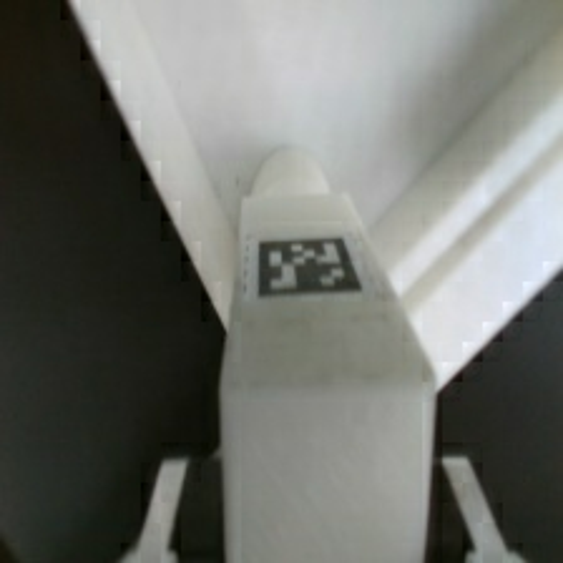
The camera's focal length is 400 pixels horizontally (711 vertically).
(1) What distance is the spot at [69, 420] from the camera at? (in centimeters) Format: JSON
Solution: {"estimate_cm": 17.5}
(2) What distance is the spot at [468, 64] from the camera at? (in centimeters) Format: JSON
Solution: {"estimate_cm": 14.1}
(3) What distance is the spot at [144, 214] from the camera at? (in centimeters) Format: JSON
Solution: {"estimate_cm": 15.4}
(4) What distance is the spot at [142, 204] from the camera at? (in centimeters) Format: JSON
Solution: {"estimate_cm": 15.3}
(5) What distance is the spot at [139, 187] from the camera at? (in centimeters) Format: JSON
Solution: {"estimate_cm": 15.2}
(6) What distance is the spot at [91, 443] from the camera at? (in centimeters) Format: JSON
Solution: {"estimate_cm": 17.8}
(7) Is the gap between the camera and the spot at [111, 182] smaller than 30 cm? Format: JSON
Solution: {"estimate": true}
